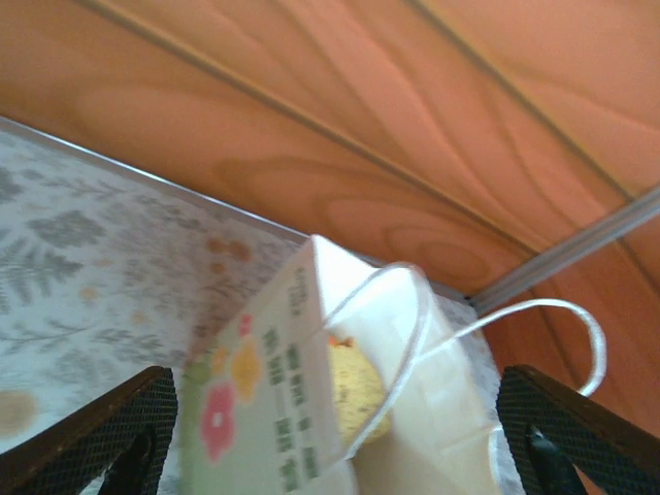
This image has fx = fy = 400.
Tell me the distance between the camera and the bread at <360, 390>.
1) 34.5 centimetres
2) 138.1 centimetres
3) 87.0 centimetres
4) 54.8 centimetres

1

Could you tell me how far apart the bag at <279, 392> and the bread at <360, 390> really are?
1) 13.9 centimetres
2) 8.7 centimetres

2

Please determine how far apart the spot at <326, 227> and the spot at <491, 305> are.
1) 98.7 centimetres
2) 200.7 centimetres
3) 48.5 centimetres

3

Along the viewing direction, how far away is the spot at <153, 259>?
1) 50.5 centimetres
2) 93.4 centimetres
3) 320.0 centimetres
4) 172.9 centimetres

1

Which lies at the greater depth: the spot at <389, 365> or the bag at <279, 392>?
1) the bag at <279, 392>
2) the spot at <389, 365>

2

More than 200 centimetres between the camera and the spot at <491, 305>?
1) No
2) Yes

1

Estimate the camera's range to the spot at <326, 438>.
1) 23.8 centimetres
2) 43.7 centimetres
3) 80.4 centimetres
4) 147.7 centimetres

1

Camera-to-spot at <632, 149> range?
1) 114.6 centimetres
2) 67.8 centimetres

2

